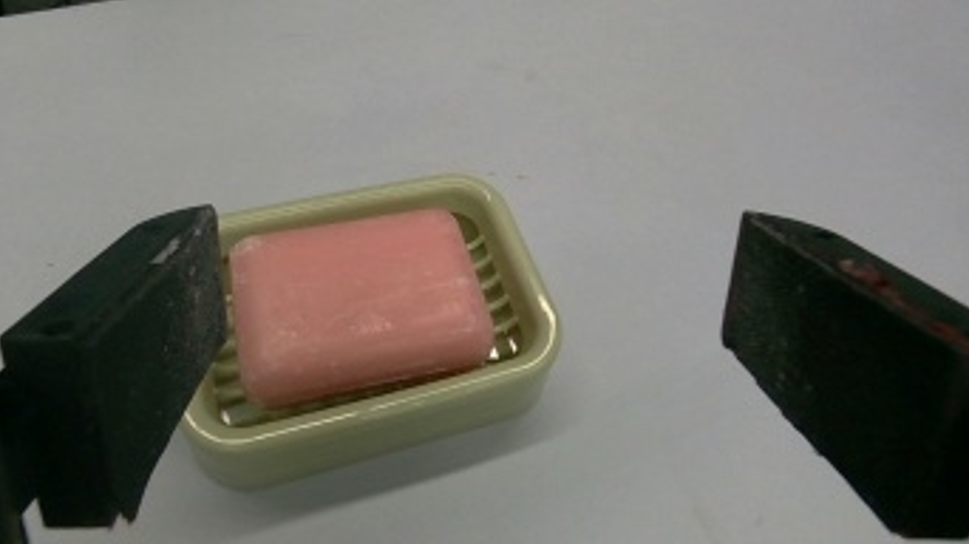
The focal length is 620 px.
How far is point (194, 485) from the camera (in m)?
0.19
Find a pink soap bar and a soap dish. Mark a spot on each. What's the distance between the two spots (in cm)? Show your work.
Pink soap bar: at (361, 310), depth: about 18.4 cm
Soap dish: at (262, 446), depth: about 17.3 cm
Difference across the image: about 4.6 cm
Depth difference = 18.4 - 17.3 = 1.1 cm
Straight-line distance = sqrt(difference across the image^2 + depth difference^2) = sqrt(4.6^2 + 1.1^2) = 4.7 cm
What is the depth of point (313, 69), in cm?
31.3
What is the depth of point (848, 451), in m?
0.07
